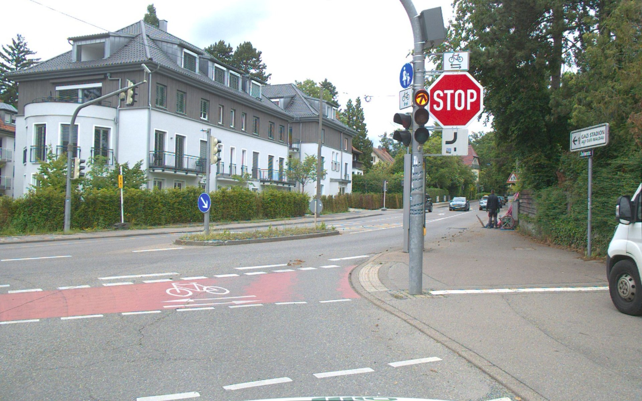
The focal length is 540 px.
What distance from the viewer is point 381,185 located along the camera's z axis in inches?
2495

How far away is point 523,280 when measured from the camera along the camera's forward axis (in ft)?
33.2

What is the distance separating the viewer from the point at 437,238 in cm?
2087

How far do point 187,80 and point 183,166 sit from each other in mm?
5859

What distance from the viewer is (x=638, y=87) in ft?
43.8

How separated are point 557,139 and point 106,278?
15900 millimetres

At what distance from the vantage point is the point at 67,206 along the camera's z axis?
2394 cm

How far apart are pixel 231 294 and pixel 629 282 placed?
582cm

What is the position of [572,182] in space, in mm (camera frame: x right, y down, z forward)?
(7219, -400, 15844)

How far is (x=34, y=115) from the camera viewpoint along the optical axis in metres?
34.7

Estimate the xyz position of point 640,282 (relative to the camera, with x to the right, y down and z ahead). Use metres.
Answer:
(4.24, 1.10, 7.29)

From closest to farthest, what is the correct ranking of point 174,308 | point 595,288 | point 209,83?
1. point 174,308
2. point 595,288
3. point 209,83

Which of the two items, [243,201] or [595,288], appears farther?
[243,201]

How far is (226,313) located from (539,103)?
14.8m

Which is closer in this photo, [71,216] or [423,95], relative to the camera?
[423,95]

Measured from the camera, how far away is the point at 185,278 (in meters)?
10.1

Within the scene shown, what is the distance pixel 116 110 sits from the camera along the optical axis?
35825mm

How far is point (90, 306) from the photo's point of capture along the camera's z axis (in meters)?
7.51

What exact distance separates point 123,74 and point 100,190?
12320 millimetres

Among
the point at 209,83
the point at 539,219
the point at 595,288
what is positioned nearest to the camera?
the point at 595,288

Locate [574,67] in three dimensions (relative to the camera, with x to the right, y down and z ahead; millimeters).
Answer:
(7678, -3837, 16693)

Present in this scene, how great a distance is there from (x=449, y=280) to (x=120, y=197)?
69.9 feet

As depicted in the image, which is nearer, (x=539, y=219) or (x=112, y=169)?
(x=539, y=219)
